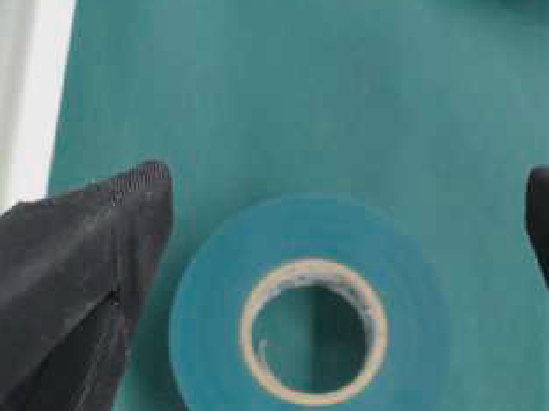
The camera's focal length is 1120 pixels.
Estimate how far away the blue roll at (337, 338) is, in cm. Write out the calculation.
Real size ~ 7.0 cm
Edges: (170, 338), (447, 338)
Size in the image = 447 - 170 = 277 px
Distance from the camera = focal length * real size / size in the image = 1120 * 7.0 / 277 = 28.3 cm
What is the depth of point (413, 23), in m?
0.33
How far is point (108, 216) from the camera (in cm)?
13.6
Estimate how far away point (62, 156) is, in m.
0.31
